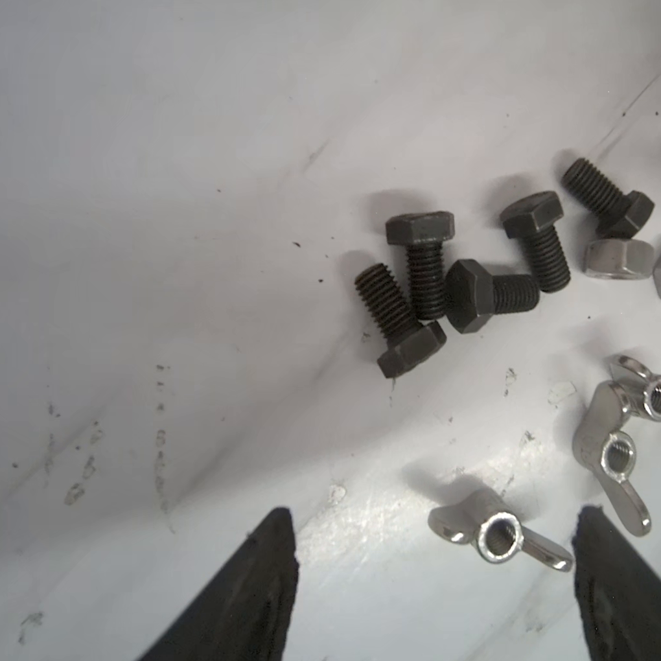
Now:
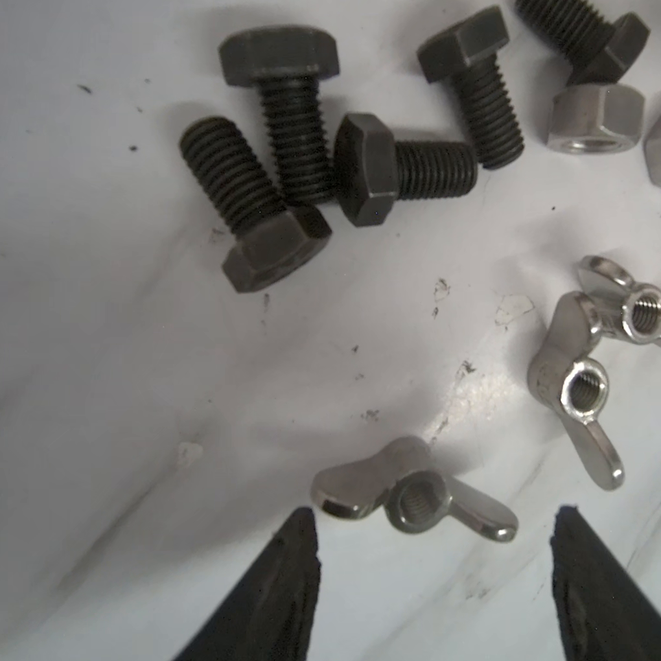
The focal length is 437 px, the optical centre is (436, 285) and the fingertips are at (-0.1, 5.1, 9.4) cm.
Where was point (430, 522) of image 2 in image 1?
[507, 555]
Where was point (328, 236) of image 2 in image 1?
[445, 340]
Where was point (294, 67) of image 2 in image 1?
[435, 237]
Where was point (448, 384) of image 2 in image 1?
[514, 449]
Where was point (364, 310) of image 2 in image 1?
[458, 391]
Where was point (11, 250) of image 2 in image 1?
[243, 346]
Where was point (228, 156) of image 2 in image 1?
[388, 290]
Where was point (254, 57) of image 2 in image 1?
[414, 232]
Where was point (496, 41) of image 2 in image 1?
[556, 216]
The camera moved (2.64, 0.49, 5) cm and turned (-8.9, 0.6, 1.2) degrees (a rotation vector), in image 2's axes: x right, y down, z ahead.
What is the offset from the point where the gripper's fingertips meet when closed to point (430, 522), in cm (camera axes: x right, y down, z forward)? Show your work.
Same point in image 1: (507, 555)
Lens distortion: small
Corrected for the turn = (507, 555) rotated by (8.9, -0.6, -1.2) degrees = (502, 467)
Shift in x = 502 − 430 = 72 px
Pixels from centre = 502 − 436 = 66 px
Depth = (focal length × move right − pixels from centre × move ahead) / shift = (437 × 2.64 − 66 × 5) / 72 = (1153.68 − 330) / 72 = 823.68 / 72 = 11.4 cm
Right of the camera ≈ -0.2 cm
Down from the camera ≈ 5.8 cm
Offset = (right, down, depth) − fingertips = (-0.2, 5.8, 11.4) − (-0.1, 5.1, 9.4) = (-0.1, 0.7, 2.0) cm
Between the fingers? maybe
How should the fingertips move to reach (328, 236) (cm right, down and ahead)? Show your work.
Same point in image 1: (445, 340)
Lens distortion: small
Corrected for the turn = (445, 340) rotated by (8.9, -0.6, -1.2) degrees = (441, 272)
Shift in x = 441 − 328 = 113 px
Pixels from centre = 441 − 436 = 5 px
Depth = (focal length × move right − pixels from centre × move ahead) / shift = (437 × 2.64 − 5 × 5) / 113 = (1153.68 − 25) / 113 = 1128.68 / 113 = 10.0 cm
Right of the camera = (x − centre x) × depth / focal length = (328 − 436) × 10.0 / 437 = -2.5 cm
Down from the camera = (y − centre y) × depth / focal length = (236 − 285) × 10.0 / 437 = -1.1 cm
Offset = (right, down, depth) − fingertips = (-2.5, -1.1, 10.0) − (-0.1, 5.1, 9.4) = (-2.4, -6.2, 0.6) cm
Between the fingers? no
